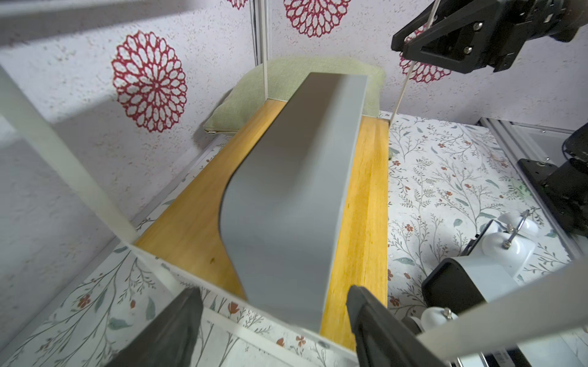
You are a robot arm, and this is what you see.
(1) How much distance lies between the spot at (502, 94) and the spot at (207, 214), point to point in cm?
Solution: 89.0
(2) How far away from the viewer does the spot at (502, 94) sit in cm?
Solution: 61.3
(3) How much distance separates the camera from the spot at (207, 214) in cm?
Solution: 18.0
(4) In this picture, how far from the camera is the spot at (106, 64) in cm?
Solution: 30.3
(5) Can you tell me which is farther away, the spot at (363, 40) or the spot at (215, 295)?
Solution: spot at (363, 40)
